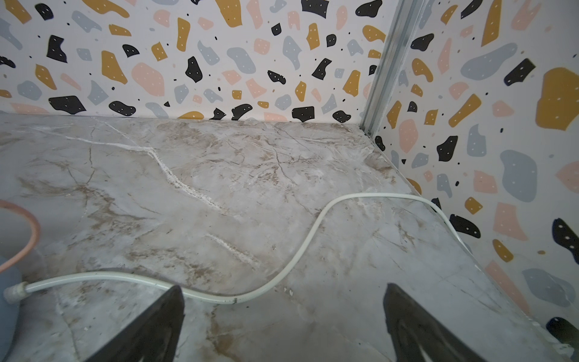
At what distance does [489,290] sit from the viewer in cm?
20.5

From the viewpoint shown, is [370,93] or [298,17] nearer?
[298,17]

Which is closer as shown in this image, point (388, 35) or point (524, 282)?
point (524, 282)

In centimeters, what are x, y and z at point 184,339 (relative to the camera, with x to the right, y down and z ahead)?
(-7.6, 11.2, 15.3)

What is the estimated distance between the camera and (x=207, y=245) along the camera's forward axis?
0.213 metres

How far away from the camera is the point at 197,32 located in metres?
0.379

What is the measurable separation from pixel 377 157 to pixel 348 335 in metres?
0.288

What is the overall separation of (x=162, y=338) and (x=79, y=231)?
21.1 cm

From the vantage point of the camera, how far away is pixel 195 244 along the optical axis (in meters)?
0.212

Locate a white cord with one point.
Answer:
(376, 195)

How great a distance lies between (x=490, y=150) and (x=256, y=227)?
1.071ft

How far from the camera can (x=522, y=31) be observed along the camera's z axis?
24.7 cm

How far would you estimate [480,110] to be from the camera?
11.31 inches

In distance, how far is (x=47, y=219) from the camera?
21.8cm

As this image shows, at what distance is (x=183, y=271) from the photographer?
19.0cm

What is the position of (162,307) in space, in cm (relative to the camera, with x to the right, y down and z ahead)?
(-4.8, 4.6, 7.8)

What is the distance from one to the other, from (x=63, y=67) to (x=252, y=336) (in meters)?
0.547

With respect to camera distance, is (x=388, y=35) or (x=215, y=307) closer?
(x=215, y=307)
